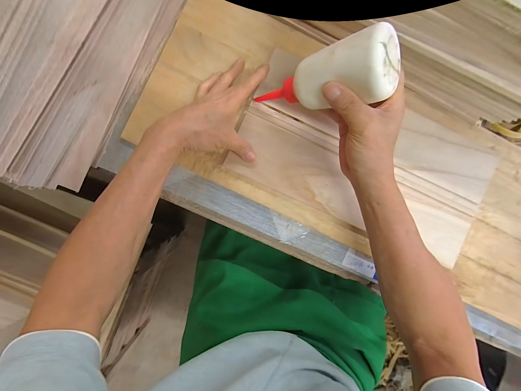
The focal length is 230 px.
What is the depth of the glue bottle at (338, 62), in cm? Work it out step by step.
Opposite edges: (254, 101), (397, 36)
Actual size ≈ 17.3 cm
Apparent size = √((397 - 254)² + (101 - 36)²) = 157 px
Depth = focal length × actual size / apparent size = 230 × 17.3 / 157 = 25.3 cm
